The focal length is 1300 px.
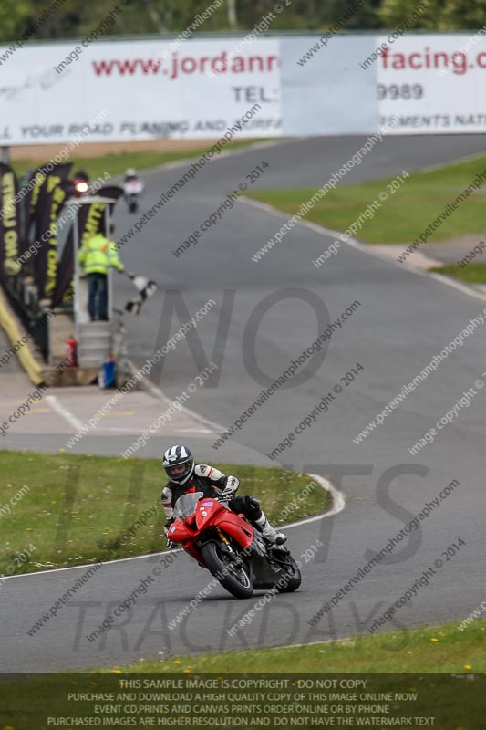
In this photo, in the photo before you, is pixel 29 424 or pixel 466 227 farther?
pixel 466 227

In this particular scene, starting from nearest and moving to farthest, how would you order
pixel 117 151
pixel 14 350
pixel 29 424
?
1. pixel 29 424
2. pixel 14 350
3. pixel 117 151

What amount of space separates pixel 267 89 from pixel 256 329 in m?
5.25

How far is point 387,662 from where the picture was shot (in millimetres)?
9133

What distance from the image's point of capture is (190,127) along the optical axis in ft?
94.3

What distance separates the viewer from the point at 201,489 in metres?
11.7

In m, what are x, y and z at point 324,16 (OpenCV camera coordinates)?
(4.93, -21.15, 79.06)

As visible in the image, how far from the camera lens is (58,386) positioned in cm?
2514

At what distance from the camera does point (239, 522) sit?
11508 millimetres

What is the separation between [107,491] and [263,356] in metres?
10.1

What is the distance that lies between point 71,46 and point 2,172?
325 cm

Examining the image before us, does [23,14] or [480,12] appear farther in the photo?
[23,14]

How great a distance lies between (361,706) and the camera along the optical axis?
8062 mm

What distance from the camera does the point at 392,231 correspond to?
1593 inches

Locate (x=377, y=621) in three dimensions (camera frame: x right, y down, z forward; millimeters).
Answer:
(1069, 2048, 10375)

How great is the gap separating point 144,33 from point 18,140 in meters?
51.2

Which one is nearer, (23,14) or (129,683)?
(129,683)

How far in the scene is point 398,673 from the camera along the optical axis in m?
8.71

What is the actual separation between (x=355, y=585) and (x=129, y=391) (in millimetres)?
13166

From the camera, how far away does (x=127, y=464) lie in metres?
17.8

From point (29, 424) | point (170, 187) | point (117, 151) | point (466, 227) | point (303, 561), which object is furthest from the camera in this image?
point (117, 151)

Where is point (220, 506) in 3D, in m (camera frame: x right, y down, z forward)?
(-0.20, 1.24, 11.37)

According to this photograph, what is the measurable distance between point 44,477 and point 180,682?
8.61 meters
